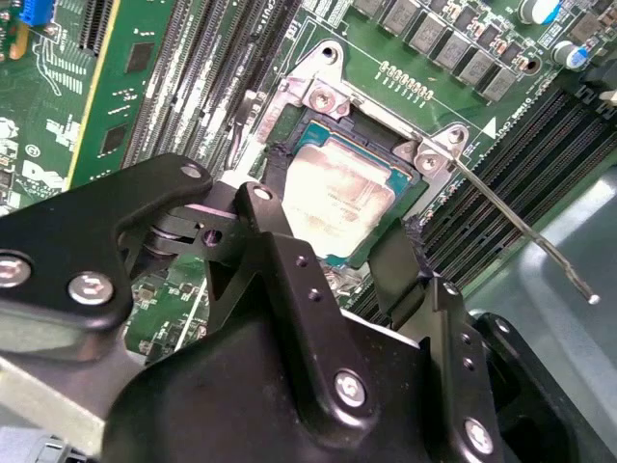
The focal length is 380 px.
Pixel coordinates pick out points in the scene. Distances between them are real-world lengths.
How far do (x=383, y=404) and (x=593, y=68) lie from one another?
12.3 centimetres

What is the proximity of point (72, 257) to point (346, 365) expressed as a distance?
49mm

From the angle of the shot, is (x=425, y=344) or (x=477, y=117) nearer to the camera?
(x=425, y=344)

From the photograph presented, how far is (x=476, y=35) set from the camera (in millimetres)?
122

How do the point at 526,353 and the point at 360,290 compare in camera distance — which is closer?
the point at 526,353

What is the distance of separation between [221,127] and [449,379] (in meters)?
0.111

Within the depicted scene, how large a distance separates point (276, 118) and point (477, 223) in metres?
0.096

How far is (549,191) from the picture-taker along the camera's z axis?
0.505ft

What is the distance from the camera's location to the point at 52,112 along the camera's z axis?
14.0 centimetres

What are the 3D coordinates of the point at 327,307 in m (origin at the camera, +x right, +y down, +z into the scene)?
(0.004, 0.015, 0.076)

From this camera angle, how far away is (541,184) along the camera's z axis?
15.2cm

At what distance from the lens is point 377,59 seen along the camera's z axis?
0.128 metres

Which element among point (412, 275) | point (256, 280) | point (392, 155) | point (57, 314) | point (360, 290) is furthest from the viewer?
point (360, 290)

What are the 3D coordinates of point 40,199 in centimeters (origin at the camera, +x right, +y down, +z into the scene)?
(-11.3, -1.3, 16.1)

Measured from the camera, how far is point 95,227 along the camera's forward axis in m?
0.071

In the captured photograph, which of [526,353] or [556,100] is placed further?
[556,100]

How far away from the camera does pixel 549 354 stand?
0.471 feet

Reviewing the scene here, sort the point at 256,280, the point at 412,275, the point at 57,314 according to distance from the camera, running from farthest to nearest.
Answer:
the point at 412,275
the point at 256,280
the point at 57,314

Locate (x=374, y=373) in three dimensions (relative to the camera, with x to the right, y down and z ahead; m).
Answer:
(0.014, 0.029, 0.077)

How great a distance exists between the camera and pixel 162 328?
0.677 ft

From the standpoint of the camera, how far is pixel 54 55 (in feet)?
0.422

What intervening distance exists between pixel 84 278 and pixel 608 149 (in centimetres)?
17.5

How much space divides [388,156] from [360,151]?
0.036 ft
